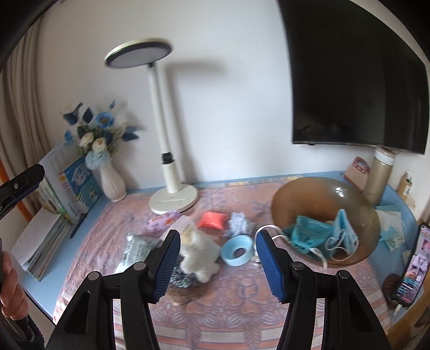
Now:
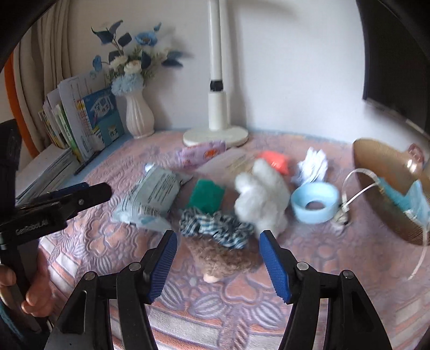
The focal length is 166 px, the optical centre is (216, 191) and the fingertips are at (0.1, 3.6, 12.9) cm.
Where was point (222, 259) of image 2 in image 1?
[178, 293]
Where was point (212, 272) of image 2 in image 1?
[175, 300]
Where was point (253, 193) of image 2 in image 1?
[189, 258]
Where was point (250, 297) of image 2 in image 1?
[199, 311]
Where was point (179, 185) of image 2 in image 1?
[152, 248]
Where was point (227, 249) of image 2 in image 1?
[180, 288]
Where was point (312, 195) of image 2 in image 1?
[238, 244]
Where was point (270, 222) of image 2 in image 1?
[202, 271]
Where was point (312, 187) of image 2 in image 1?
[237, 239]
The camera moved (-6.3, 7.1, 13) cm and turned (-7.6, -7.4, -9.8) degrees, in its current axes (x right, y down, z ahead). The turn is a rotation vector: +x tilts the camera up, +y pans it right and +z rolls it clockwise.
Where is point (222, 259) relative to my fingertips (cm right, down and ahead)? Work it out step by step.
Match in image 1: (178, 293)
Lens distortion: too large to triangulate
Depth by eye: about 13.4 cm
Right of the camera: about 0.5 cm
Down from the camera: about 5.8 cm
Offset = (right, down, depth) - fingertips = (0.5, 5.8, 13.4) - (0.1, 3.6, 12.9) = (0.4, 2.2, 0.5) cm
Would closing now pinch that exact spot? no
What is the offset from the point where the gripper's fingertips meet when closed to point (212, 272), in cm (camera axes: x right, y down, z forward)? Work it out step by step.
Match in image 1: (175, 300)
Lens distortion: too large to triangulate
Depth by eye: about 13.4 cm
Right of the camera: about -0.4 cm
Down from the camera: about 7.2 cm
Offset = (right, down, depth) - fingertips = (-0.4, 7.2, 13.4) - (0.1, 3.6, 12.9) = (-0.5, 3.6, 0.5) cm
Would closing now pinch that exact spot? no
